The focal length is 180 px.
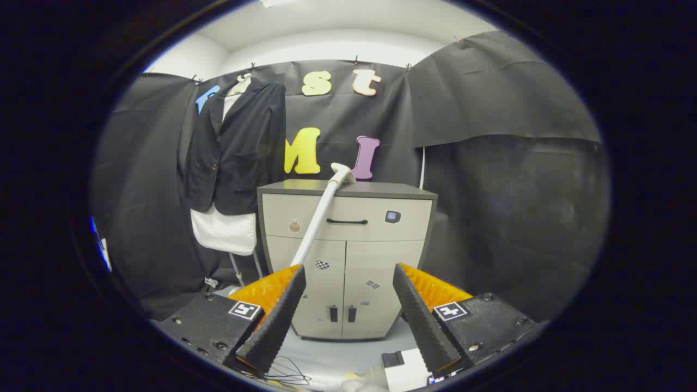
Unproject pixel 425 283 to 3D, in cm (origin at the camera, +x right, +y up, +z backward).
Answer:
(5.0, -6.9, -10.2)

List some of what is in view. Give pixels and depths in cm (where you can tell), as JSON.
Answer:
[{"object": "white box", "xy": [405, 371]}, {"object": "white garment", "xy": [224, 231], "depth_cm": 53.8}, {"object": "dark handle", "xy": [347, 221], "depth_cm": 51.1}, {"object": "grey cabinet", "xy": [349, 256], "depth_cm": 54.1}, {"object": "white steamer wand", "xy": [323, 213]}, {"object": "dark jacket", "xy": [233, 149], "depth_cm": 49.7}]

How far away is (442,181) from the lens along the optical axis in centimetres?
89.7

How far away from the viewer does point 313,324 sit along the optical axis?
60.8 cm

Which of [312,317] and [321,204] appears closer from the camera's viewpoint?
[321,204]

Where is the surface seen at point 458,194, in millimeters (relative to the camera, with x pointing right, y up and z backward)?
(551, 24, -806)

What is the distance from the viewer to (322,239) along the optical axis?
0.523 meters

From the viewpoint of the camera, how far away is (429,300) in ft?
0.263

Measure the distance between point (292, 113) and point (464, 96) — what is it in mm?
1006

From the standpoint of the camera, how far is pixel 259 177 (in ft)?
1.814

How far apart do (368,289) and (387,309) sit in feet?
0.626

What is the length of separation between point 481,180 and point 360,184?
1.905 ft

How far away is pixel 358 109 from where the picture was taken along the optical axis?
0.972m

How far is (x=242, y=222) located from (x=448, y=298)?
669 mm

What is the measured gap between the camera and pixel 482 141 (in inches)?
24.36

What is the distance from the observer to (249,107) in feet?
1.632

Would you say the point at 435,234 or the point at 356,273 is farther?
the point at 435,234

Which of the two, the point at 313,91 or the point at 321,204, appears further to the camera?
the point at 313,91
